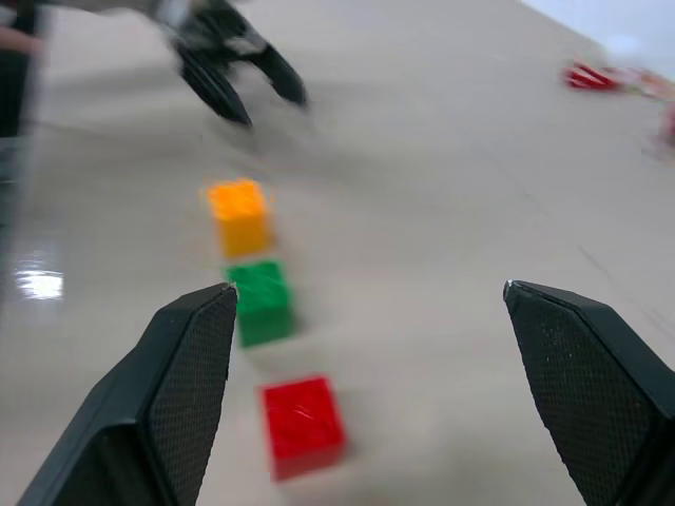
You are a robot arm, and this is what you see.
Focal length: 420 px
The 3D distance between the spot at (633, 78) and the spot at (512, 194) comes to 323 mm.
The depth of the spot at (252, 44) is 330 mm.
Measured in 3D, the distance from the spot at (252, 44) to the spot at (276, 455) is 303 mm.
The distance from the camera to the spot at (633, 78) comes out to 493 mm.
The range from the camera to the spot at (551, 331) is 81 mm.
In camera coordinates, the spot at (621, 461) has a depth of 62 mm.
Comparing the spot at (257, 205) and the spot at (276, 455), the more distant object is the spot at (257, 205).
The spot at (512, 194) sits 324 mm from the camera.
